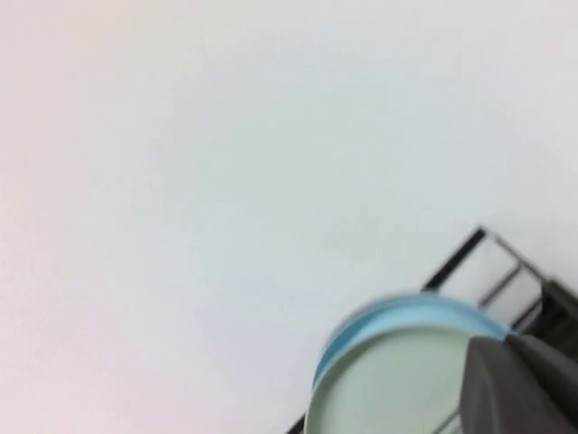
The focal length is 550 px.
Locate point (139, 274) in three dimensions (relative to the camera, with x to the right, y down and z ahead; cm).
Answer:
(-16.4, 5.1, 61.0)

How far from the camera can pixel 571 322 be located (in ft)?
1.657

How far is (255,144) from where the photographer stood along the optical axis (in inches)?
22.15

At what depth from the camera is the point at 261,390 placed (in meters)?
0.630

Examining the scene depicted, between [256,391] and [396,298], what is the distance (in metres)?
0.261

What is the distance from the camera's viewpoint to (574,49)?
508mm

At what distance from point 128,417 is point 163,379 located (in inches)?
2.68

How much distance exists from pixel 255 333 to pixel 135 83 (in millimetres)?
294

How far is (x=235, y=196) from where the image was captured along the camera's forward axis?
1.895 ft

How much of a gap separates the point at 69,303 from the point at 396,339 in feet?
1.280

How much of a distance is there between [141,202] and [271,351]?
0.718 feet

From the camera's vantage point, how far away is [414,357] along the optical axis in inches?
16.70

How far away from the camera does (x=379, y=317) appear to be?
42.7cm

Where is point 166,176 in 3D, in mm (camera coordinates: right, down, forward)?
(-128, -55, 581)

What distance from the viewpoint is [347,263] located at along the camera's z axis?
0.584 meters

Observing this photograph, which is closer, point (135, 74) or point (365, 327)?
point (365, 327)

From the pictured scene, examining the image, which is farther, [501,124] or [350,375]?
[501,124]

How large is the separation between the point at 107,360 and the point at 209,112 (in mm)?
310

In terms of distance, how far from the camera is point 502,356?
0.103 m

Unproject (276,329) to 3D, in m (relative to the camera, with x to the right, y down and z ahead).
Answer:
(-0.012, 0.112, 0.611)

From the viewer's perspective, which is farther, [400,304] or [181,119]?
[181,119]
